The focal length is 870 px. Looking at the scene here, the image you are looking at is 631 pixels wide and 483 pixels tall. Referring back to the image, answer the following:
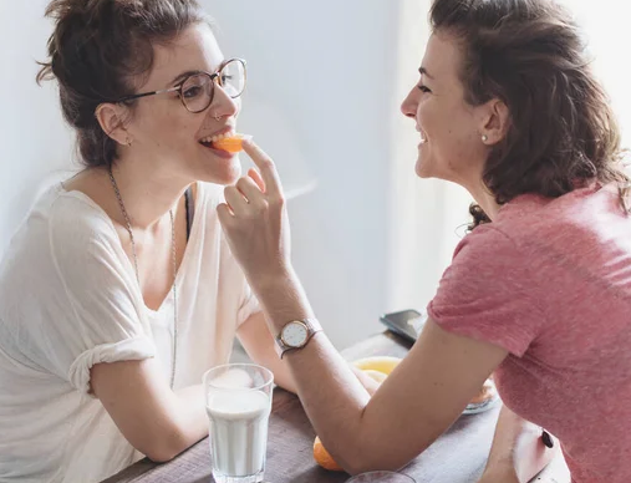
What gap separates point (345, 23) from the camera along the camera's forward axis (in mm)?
2429

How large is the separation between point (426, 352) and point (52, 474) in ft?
2.37

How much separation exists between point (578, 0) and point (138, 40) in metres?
0.99

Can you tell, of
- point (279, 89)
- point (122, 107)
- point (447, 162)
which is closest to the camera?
point (447, 162)

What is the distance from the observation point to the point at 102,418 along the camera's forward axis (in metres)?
1.41

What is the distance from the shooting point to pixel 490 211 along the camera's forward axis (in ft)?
4.08

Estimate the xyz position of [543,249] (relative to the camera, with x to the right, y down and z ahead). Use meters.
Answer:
(0.26, 0.01, 1.01)

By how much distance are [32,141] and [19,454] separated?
1217 mm

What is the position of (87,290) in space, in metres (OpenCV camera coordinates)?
(-0.34, 0.07, 1.31)

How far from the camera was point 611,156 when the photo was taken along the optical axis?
1.16 meters

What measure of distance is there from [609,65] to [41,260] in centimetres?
123

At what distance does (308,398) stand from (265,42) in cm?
172

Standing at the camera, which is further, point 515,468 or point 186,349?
point 186,349

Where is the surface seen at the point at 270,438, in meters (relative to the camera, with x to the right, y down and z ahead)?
(-0.07, 0.29, 1.27)

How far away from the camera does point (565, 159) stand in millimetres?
1103

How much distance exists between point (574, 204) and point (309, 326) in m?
0.38

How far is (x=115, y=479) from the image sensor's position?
1181 mm

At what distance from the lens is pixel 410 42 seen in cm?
230

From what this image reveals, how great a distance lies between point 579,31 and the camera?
1.12 m

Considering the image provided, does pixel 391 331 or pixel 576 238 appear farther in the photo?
pixel 391 331

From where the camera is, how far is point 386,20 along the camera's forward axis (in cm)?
232

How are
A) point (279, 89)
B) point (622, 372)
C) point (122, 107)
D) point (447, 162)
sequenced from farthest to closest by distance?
point (279, 89), point (122, 107), point (447, 162), point (622, 372)
